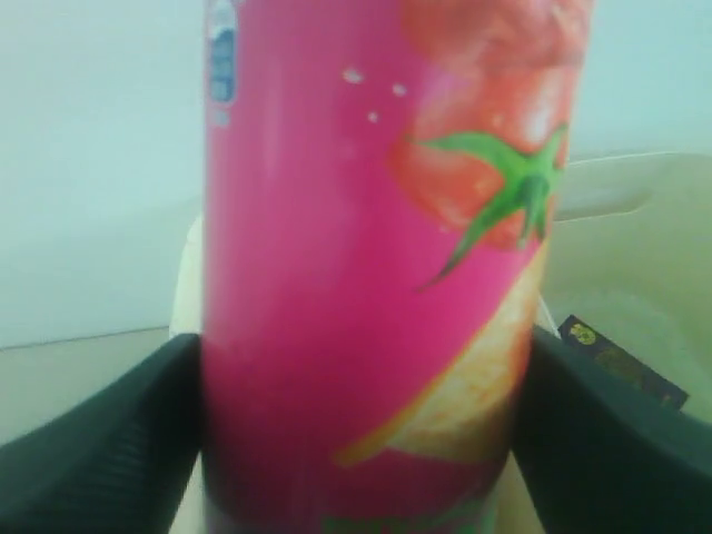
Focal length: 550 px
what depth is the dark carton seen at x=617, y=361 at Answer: approximately 39 centimetres
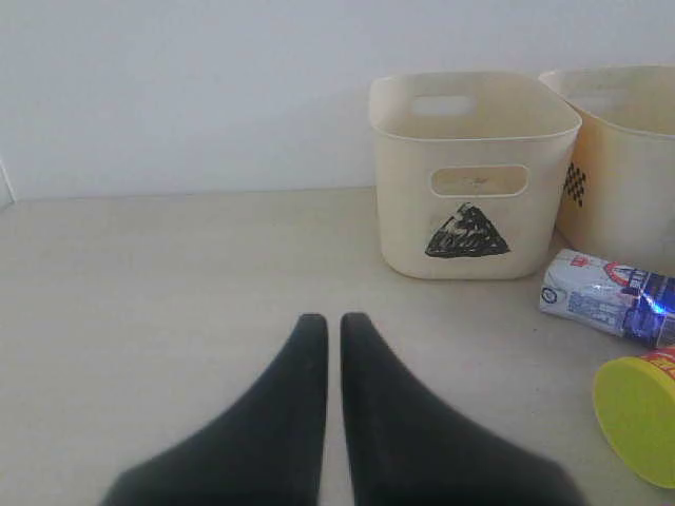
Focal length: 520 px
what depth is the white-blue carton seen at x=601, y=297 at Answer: approximately 39 centimetres
